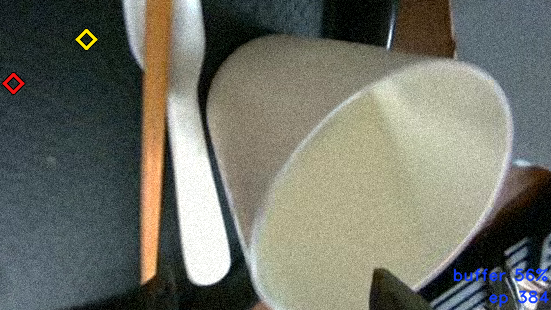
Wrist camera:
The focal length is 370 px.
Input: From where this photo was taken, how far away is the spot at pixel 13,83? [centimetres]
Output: 12.4
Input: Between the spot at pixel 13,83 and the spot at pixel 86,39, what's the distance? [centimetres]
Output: 2.8
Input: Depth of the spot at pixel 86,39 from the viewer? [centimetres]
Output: 12.6
